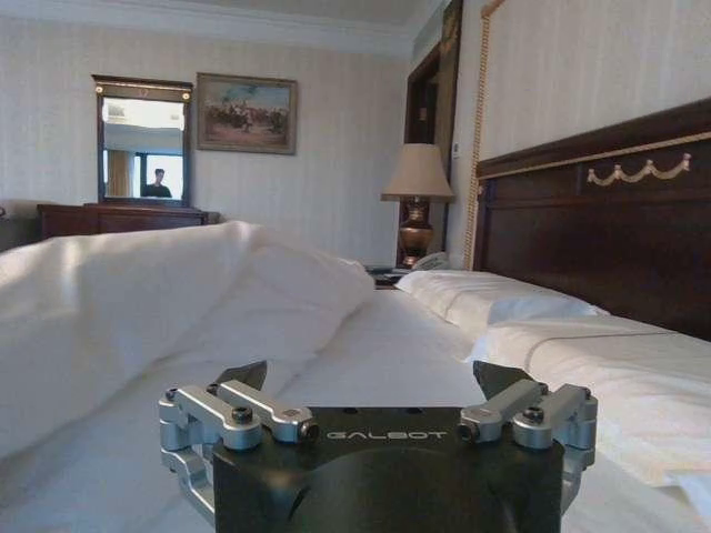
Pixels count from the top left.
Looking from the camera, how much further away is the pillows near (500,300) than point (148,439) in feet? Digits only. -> 2.6
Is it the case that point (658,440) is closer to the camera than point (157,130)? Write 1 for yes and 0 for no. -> 1
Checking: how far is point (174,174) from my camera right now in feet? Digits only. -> 11.7
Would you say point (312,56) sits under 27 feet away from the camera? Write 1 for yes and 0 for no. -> 1
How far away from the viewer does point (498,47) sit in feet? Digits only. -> 6.9
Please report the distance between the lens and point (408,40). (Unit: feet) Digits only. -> 12.2
